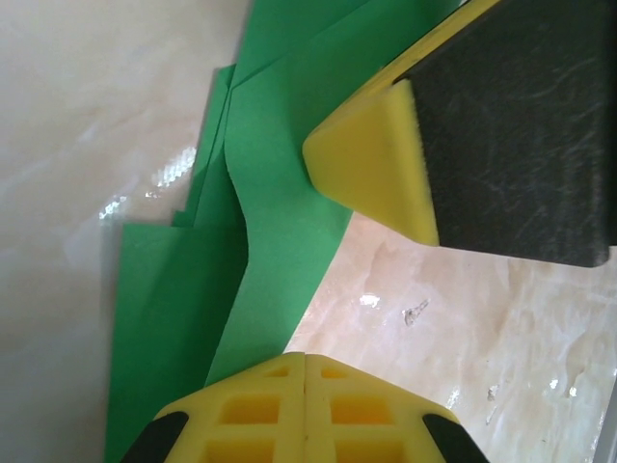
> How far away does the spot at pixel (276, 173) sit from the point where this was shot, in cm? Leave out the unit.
10.0
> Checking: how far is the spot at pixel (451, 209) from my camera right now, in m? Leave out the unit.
0.070
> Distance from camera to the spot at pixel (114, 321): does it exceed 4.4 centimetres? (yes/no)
Yes.
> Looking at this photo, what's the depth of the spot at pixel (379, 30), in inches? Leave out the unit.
4.7
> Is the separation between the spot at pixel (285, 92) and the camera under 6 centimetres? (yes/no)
No.
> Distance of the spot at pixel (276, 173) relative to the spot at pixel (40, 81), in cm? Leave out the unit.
5.3
